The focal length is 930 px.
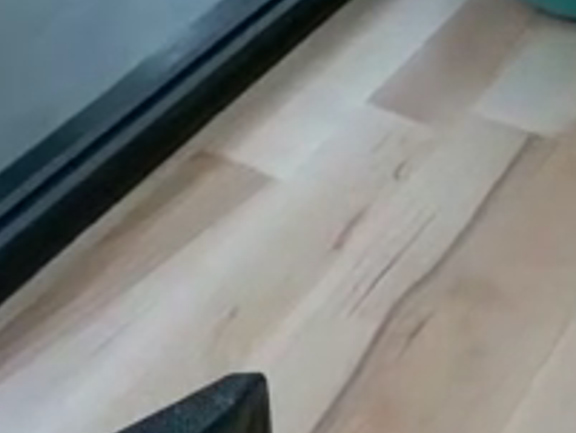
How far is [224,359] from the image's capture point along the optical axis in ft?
1.051

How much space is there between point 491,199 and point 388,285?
0.055 meters

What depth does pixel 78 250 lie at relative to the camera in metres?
0.372

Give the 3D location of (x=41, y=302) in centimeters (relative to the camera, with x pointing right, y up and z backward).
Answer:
(-8.5, -3.1, -35.7)

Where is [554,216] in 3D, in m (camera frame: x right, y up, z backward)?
(0.098, 0.000, -0.333)

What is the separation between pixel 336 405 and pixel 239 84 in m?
0.173

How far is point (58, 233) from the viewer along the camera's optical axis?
372 mm

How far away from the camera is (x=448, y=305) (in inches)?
12.39

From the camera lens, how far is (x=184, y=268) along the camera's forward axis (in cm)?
35.4

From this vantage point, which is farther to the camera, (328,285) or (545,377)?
(328,285)

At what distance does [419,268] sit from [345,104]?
0.333 ft

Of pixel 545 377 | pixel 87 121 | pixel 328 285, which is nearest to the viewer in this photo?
pixel 545 377

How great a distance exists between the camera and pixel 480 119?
0.380 metres

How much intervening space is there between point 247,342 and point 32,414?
0.232 ft

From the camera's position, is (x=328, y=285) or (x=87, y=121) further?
(x=87, y=121)

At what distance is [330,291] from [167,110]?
112 millimetres

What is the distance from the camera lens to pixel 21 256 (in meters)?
0.363

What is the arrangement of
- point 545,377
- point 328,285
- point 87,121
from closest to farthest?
point 545,377
point 328,285
point 87,121

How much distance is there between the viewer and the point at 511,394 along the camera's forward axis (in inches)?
11.20

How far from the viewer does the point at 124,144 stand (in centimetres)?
38.3

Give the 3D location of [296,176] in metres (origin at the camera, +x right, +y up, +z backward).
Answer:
(0.005, 0.016, -0.378)

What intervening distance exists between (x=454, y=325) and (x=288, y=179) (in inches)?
4.01
